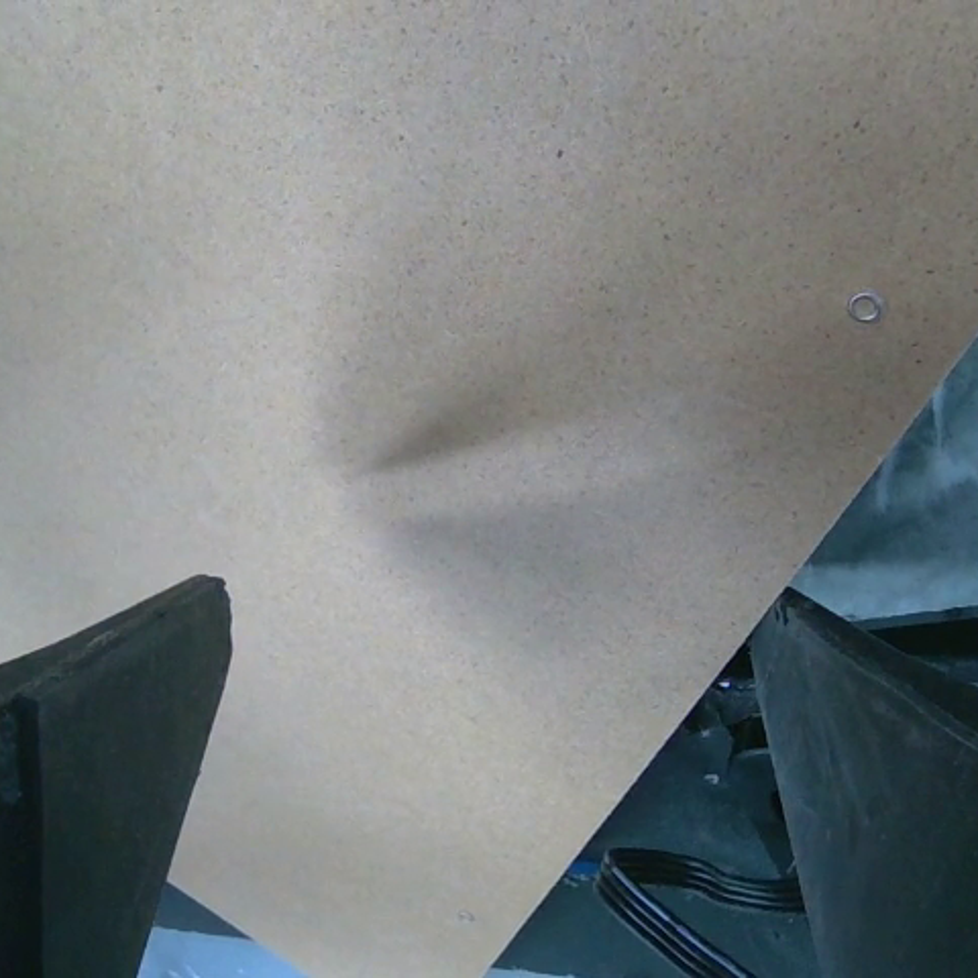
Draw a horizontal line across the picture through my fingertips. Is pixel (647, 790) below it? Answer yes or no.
yes

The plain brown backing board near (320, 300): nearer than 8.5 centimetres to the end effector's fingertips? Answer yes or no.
yes

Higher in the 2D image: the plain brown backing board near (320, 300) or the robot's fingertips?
the plain brown backing board near (320, 300)

